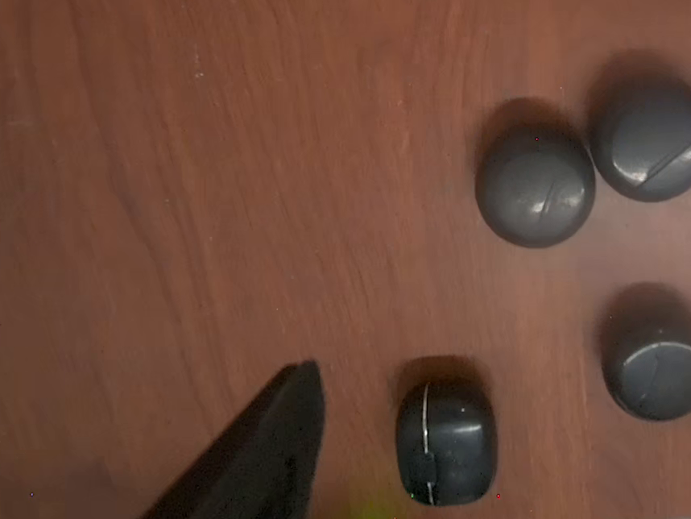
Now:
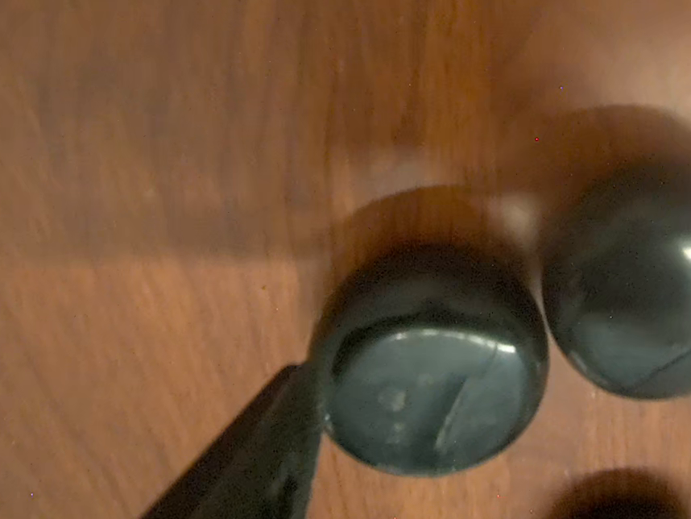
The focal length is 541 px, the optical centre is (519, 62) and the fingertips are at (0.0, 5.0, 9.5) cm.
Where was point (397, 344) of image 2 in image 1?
[516, 163]
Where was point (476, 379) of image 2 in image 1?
[557, 179]
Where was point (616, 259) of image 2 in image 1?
[624, 117]
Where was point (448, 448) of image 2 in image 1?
[546, 223]
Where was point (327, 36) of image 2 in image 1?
[484, 20]
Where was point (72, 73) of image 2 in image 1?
[374, 41]
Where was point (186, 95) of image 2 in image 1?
[421, 52]
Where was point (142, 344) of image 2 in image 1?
[387, 189]
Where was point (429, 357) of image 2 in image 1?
[532, 169]
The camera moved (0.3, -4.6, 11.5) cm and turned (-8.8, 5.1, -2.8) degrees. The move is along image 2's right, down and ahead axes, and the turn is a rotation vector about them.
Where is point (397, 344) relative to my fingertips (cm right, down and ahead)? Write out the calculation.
In image 1: (516, 163)
Lens distortion: small
Without the rotation = (516, 163) rotated by (8.8, -5.1, 2.8) degrees = (465, 78)
Parallax in y = 78 - 344 = -266 px
Pixels from centre = 78 - 62 = 16 px
Depth = (focal length × move down - pixels from centre × move ahead) / parallax = (541 × (-4.6) - 16 × 11.5) / (-266) = (-2488.6 - 184) / (-266) = -2672.6 / (-266) = 10.0 cm
Right of the camera ≈ -2.2 cm
Down from the camera ≈ 4.9 cm
Offset = (right, down, depth) - fingertips = (-2.2, 4.9, 10.0) - (0.0, 5.0, 9.5) = (-2.2, -0.1, 0.5) cm
Would closing now pinch that exact spot? maybe
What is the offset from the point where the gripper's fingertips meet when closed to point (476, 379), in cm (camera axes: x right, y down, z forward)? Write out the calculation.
In image 1: (557, 179)
Lens distortion: small
Without the rotation = (557, 179) rotated by (8.8, -5.1, 2.8) degrees = (505, 95)
Parallax in y = 95 - 379 = -284 px
Pixels from centre = 95 - 62 = 33 px
Depth = (focal length × move down - pixels from centre × move ahead) / parallax = (541 × (-4.6) - 33 × 11.5) / (-284) = (-2488.6 - 379.5) / (-284) = -2868.1 / (-284) = 10.1 cm
Right of the camera ≈ -0.8 cm
Down from the camera ≈ 5.5 cm
Offset = (right, down, depth) - fingertips = (-0.8, 5.5, 10.1) - (0.0, 5.0, 9.5) = (-0.8, 0.5, 0.6) cm
Would closing now pinch that exact spot? yes
